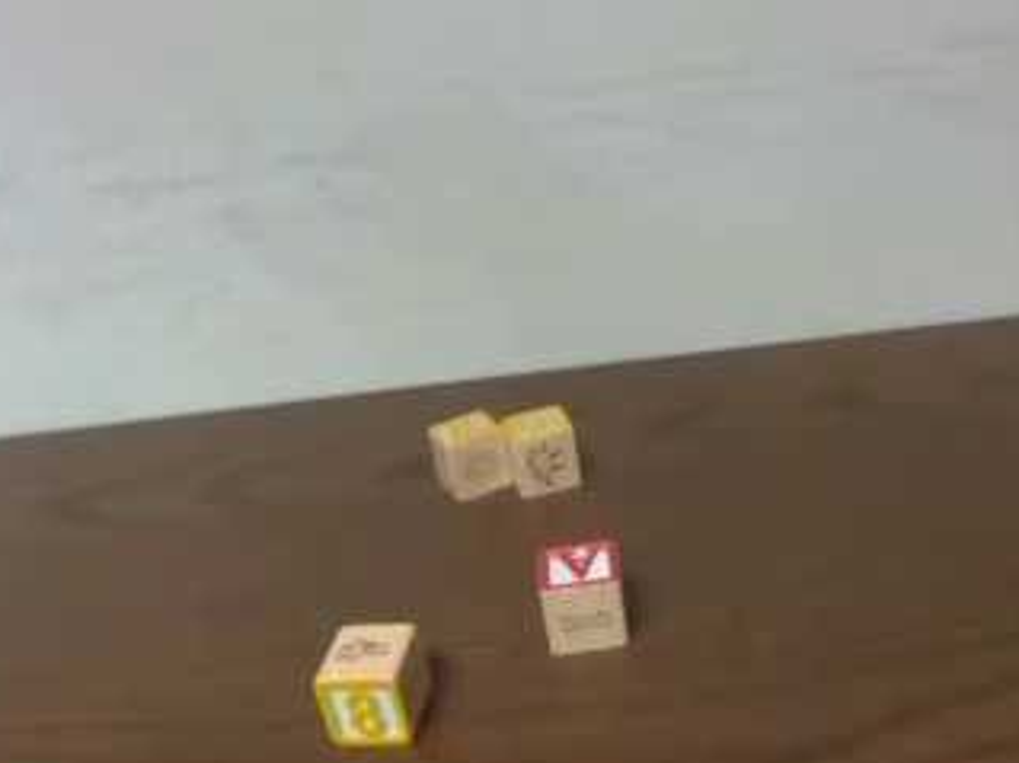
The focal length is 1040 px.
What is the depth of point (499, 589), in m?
0.435
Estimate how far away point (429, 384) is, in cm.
62.4
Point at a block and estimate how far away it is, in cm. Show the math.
Location: (375, 665)
Endpoints: (372, 627), (372, 745)
Size in pixels = 745 - 627 = 118 px
Real size ≈ 4.1 cm
Distance from the camera = focal length * real size / size in pixels = 1040 * 4.1 / 118 = 36.1 cm
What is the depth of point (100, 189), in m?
0.574
